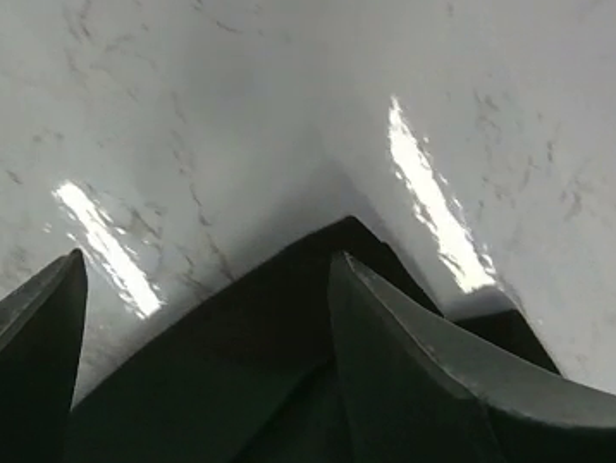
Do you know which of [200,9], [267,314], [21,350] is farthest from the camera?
[267,314]

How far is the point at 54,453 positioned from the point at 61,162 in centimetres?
8.1

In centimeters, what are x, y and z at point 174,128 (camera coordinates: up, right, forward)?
(2.6, -3.4, 16.9)

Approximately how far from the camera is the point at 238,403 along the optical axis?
7.49 inches

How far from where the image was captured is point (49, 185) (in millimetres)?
173

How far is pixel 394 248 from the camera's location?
183 mm

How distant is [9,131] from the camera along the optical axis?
0.167m

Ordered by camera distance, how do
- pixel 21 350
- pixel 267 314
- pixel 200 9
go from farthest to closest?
pixel 267 314 > pixel 200 9 > pixel 21 350

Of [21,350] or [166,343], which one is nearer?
[21,350]

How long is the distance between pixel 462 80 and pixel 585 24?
30 millimetres

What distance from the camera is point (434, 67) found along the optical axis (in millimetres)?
166

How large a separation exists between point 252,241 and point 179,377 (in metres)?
0.045

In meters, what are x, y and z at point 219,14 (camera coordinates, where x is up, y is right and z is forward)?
(0.053, -0.021, 0.159)

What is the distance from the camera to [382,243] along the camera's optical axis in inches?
7.18

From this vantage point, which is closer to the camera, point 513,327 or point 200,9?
point 200,9

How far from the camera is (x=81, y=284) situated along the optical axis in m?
0.140

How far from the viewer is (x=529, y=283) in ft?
0.617

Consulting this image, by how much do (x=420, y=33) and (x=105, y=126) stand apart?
0.082 metres

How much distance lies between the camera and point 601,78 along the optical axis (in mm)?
169

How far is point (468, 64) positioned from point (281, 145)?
0.162ft

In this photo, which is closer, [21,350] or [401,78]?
[21,350]

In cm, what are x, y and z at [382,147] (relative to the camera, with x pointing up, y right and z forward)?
(2.1, 1.8, 17.3)

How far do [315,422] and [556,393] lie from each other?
120 millimetres
